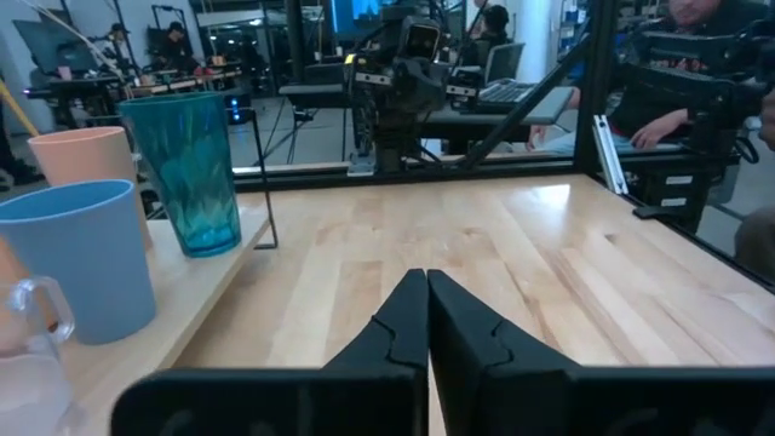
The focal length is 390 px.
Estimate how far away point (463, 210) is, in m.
0.598
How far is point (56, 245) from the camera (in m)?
0.242
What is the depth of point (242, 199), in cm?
70.9
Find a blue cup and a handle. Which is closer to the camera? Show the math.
Blue cup: pixel (70, 234), depth ≈ 24.4 cm
Handle: pixel (22, 303), depth ≈ 21.3 cm
Depths: 21.3 < 24.4
Answer: handle
